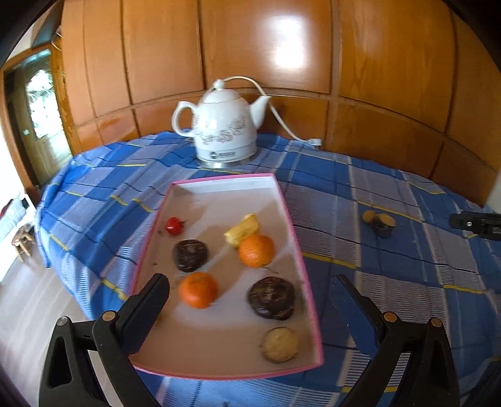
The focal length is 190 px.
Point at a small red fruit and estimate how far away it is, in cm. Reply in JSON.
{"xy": [174, 225], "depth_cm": 25.6}
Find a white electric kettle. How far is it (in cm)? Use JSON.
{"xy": [220, 125], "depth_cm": 35.5}
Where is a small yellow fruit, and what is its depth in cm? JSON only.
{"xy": [369, 216], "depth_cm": 27.1}
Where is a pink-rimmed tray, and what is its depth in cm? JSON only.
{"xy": [308, 287], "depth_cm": 17.1}
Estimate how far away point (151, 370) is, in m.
0.113
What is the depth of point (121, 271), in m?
0.219
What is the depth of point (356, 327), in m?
0.069
